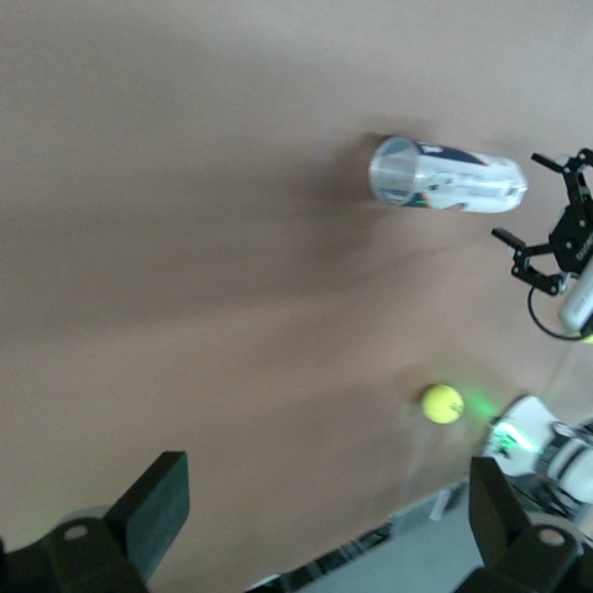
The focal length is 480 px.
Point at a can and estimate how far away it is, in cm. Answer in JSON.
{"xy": [414, 173], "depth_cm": 51.2}
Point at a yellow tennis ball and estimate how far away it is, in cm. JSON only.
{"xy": [442, 402], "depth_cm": 82.9}
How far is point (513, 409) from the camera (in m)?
1.113
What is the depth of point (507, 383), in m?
1.055
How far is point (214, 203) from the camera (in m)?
0.462
